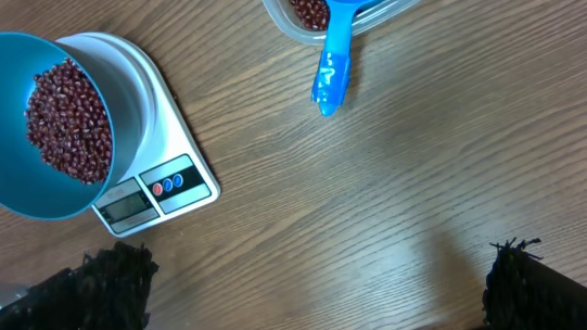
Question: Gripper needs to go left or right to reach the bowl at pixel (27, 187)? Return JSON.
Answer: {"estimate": "left"}

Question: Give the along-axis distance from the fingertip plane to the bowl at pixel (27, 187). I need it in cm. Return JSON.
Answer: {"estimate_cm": 21.9}

